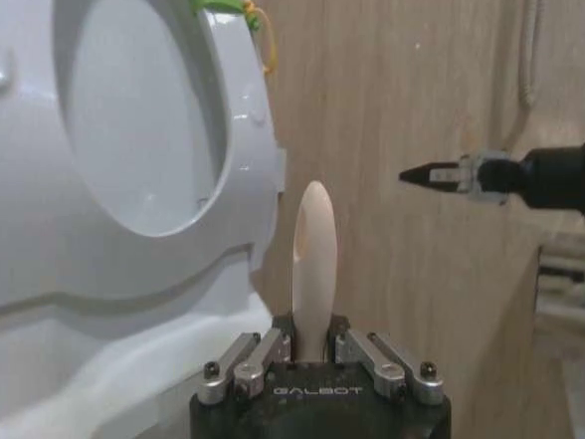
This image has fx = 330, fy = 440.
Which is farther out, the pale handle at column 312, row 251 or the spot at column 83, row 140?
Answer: Of the pale handle at column 312, row 251 and the spot at column 83, row 140, the camera is farther from the spot at column 83, row 140.
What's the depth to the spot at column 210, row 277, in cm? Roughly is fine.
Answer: The spot at column 210, row 277 is at a depth of 49cm.
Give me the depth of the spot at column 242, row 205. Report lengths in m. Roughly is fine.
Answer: The spot at column 242, row 205 is at a depth of 0.47m.
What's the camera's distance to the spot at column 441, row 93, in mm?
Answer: The depth of the spot at column 441, row 93 is 660mm.
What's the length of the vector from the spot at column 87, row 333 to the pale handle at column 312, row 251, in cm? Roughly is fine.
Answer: A straight line from the spot at column 87, row 333 to the pale handle at column 312, row 251 would be 32cm long.
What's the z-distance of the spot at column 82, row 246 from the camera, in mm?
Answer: The distance from the camera to the spot at column 82, row 246 is 329mm.
